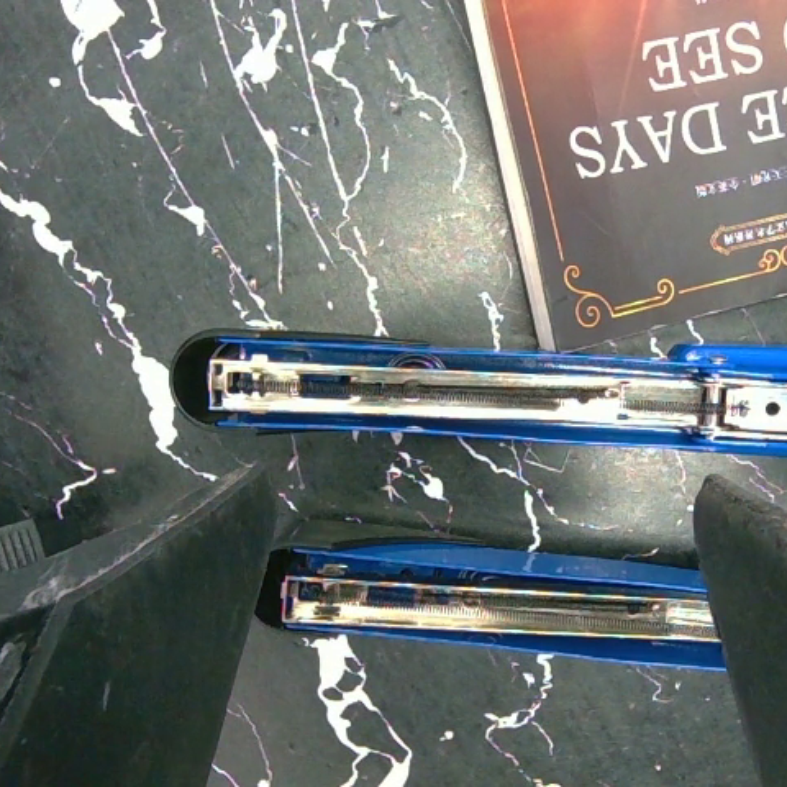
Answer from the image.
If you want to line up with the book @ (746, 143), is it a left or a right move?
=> The book @ (746, 143)? right.
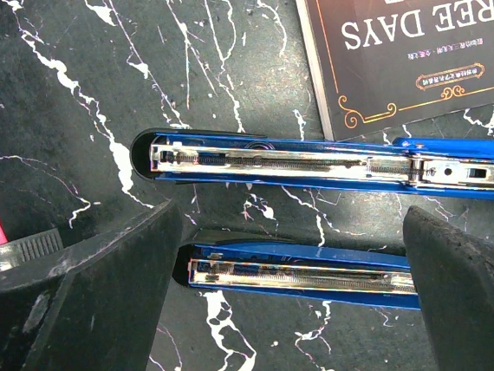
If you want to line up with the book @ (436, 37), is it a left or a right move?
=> The book @ (436, 37)? right.
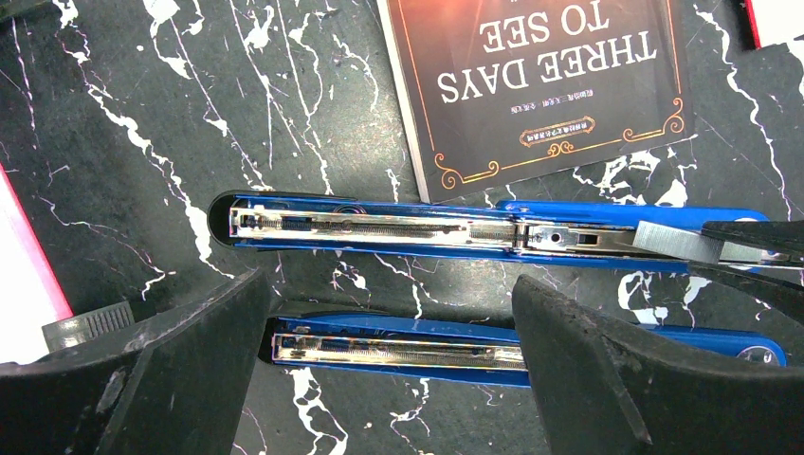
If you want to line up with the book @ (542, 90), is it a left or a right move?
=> The book @ (542, 90)? right.
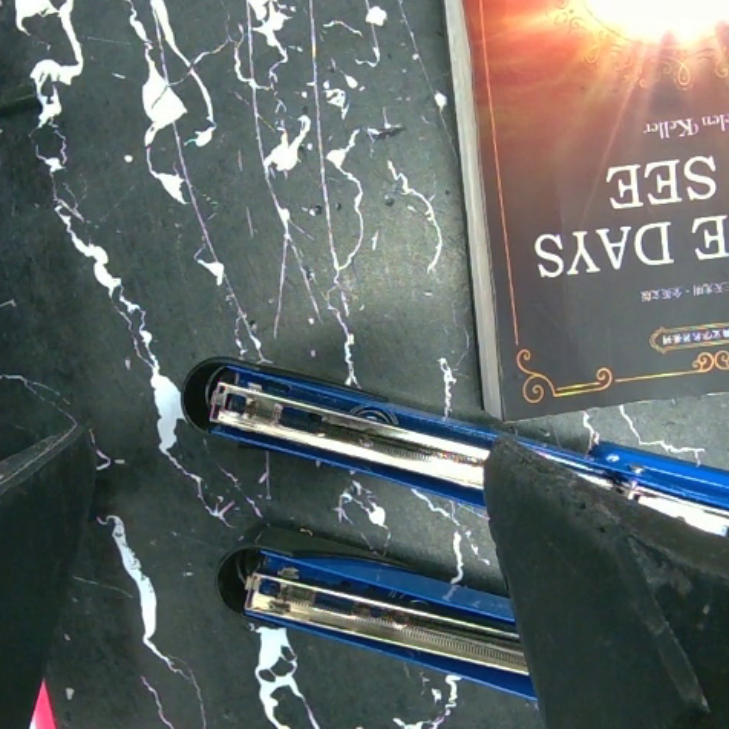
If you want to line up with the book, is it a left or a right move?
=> The book? right.
